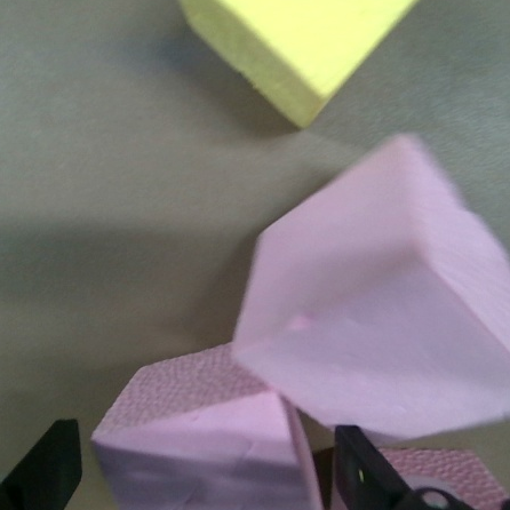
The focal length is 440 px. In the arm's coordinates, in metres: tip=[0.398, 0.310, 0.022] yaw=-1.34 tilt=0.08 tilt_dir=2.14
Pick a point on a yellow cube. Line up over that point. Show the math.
Yellow cube: pixel (294, 33)
Where the gripper would land: (210, 424)
Gap right in the picture ≈ 0.029 m
Gap up in the picture ≈ 0.124 m
Picture right, in the arm's axes = (cos(yaw), sin(yaw)) = (cos(-1.34), sin(-1.34)) = (0.229, -0.973)
Picture up, in the arm's axes = (-sin(yaw), cos(yaw)) = (0.973, 0.229)
Move = gap right * picture right + gap up * picture up = 0.029 * (0.229, -0.973) + 0.124 * (0.973, 0.229) = (0.127, 0.000) m
Target = tip + move = (0.398, 0.310) + (0.127, 0.000) = (0.525, 0.310) m
Distance to move = sqrt(0.127^2 + 0.000^2) = 0.127 m
Lined up already (within 0.02 m)? 0.127 >= 0.02, so no
